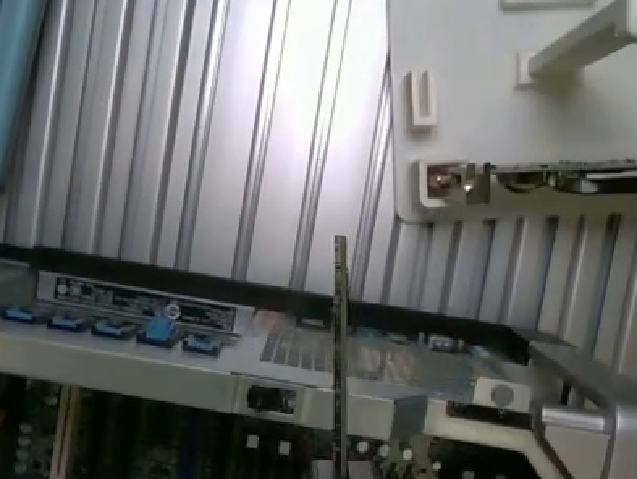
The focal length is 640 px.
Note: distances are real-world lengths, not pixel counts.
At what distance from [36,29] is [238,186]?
0.159m

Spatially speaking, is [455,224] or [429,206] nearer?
[429,206]

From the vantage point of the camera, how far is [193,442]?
412 millimetres

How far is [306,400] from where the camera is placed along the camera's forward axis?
0.844ft

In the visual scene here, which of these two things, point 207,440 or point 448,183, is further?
point 207,440

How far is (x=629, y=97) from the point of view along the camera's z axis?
411 mm

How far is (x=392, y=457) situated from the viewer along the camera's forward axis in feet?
1.357

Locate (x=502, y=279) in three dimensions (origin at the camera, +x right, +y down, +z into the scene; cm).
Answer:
(12.1, 2.6, 42.6)

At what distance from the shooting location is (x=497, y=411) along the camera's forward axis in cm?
27.6

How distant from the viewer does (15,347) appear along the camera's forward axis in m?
0.255

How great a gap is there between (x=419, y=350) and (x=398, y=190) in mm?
108

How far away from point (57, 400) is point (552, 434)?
300mm

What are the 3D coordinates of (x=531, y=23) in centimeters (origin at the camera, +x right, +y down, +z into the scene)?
(13.5, -13.7, 40.9)

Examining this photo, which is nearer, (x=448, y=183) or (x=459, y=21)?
(x=448, y=183)

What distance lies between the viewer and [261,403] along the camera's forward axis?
258mm

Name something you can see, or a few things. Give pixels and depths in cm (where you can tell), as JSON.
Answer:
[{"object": "white holder", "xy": [558, 57], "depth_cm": 35.9}, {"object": "card", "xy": [620, 178], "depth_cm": 34.1}, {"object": "ram", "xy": [340, 363]}]

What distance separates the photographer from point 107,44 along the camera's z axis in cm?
41.4

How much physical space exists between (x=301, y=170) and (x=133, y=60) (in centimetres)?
13.2
